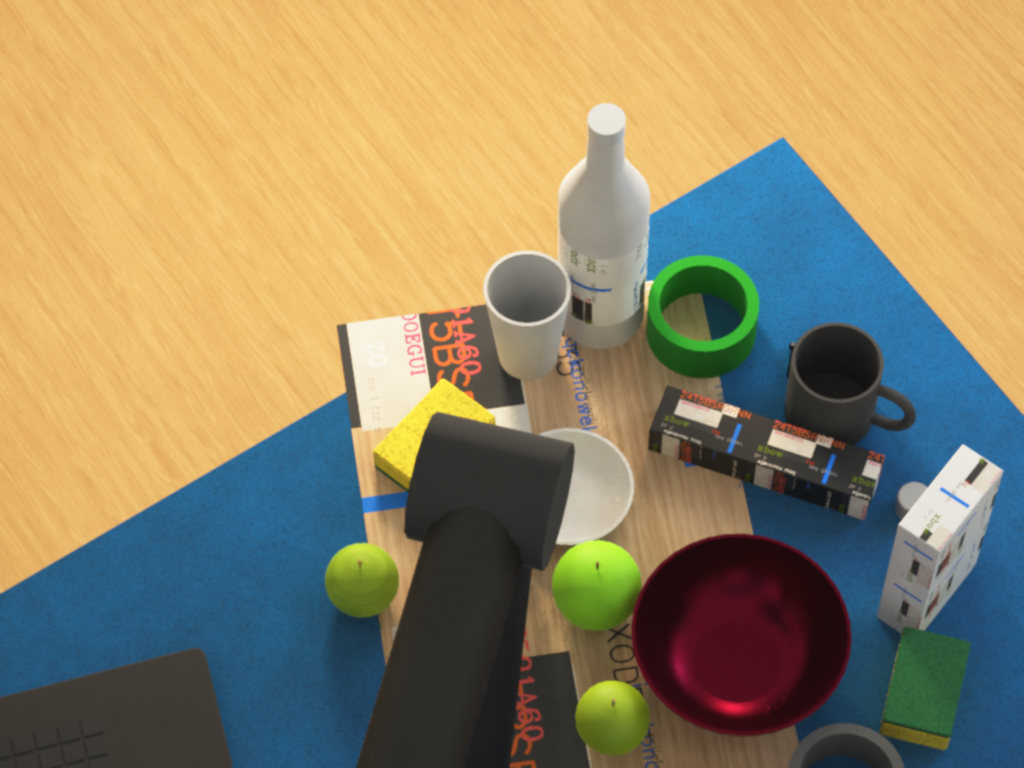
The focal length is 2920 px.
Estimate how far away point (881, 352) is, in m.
2.446
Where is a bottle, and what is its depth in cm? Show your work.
Location: (604, 236)
Opposite edges: (558, 226), (648, 226)
Size in the image = 648 - 558 = 90 px
True size: about 7.4 cm
Distance = focal length * true size / size in the image = 2920 * 7.4 / 90 = 240.1 cm
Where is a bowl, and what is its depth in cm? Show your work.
Location: (741, 634)
Opposite edges: (665, 559), (815, 709)
Size in the image = sqrt((815 - 665)^2 + (709 - 559)^2) = 212 px
True size: about 17.2 cm
Distance = focal length * true size / size in the image = 2920 * 17.2 / 212 = 236.9 cm
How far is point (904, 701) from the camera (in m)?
2.352
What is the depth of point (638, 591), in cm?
238.8
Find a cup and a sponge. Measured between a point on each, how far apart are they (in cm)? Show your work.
Cup: pixel (527, 311), depth: about 253.4 cm
Sponge: pixel (925, 688), depth: about 235.8 cm
Difference in the image plane: about 44.6 cm
Depth difference = 253.4 - 235.8 = 17.6 cm
Straight-line distance = sqrt(difference in the image plane^2 + depth difference^2) = sqrt(44.6^2 + 17.6^2) = 47.9 cm
